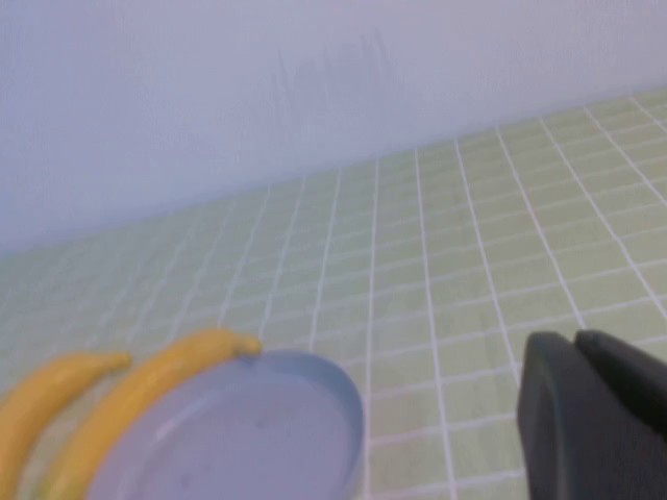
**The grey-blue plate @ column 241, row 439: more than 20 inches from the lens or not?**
nope

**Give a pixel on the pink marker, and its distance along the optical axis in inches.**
I can't answer that: there isn't a pink marker in the photo.

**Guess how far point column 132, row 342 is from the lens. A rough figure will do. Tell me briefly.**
Maybe 24 inches.

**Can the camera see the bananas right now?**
yep

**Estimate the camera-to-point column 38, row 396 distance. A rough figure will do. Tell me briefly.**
Around 20 inches.

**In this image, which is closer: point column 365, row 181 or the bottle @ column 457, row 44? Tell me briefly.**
I don't see a bottle.

